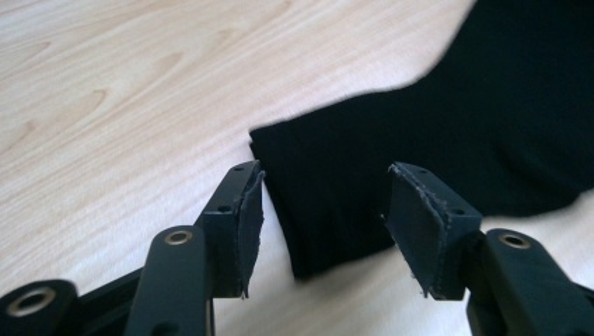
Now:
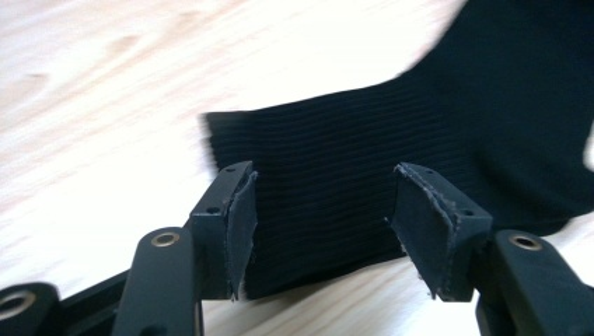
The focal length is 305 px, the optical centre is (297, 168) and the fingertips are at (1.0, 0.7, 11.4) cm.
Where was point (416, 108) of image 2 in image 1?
[435, 108]
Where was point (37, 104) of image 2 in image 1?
[101, 115]
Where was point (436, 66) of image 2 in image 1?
[451, 70]
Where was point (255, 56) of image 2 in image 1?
[288, 67]
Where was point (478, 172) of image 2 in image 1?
[495, 160]
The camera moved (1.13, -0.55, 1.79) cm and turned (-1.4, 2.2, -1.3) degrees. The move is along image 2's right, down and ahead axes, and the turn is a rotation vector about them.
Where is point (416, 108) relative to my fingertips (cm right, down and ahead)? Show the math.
In image 1: (435, 108)
Lens distortion: small
With the camera's turn undone = (435, 108) rotated by (1.4, -2.2, 1.3) degrees = (423, 104)
Shift in x = 423 − 416 = 7 px, too small to triangulate
Depth ≈ 14.8 cm
Right of the camera = (x − centre x) × depth / focal length = (416 − 297) × 14.8 / 305 = 5.8 cm
Down from the camera = (y − centre y) × depth / focal length = (108 − 168) × 14.8 / 305 = -2.9 cm
From the fingertips = (right, down, depth) − fingertips = (5.8, -2.9, 14.8) − (1.0, 0.7, 11.4) = (4.8, -3.6, 3.4) cm
Between the fingers? no
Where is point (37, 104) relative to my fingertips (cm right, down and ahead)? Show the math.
In image 1: (101, 115)
Lens distortion: small
With the camera's turn undone = (101, 115) rotated by (1.4, -2.2, 1.3) degrees = (84, 101)
Shift in x = 84 − 37 = 47 px
Pixels from centre = 84 − 297 = -213 px
Depth = (focal length × move right − pixels from centre × move ahead) / shift = (305 × 1.13 − (-213) × 1.79) / 47 = (344.65 − (-381.27)) / 47 = 725.92 / 47 = 15.4 cm
Right of the camera ≈ -13.3 cm
Down from the camera ≈ -3.3 cm
From the fingertips = (right, down, depth) − fingertips = (-13.3, -3.3, 15.4) − (1.0, 0.7, 11.4) = (-14.3, -4.0, 4.0) cm
Between the fingers? no
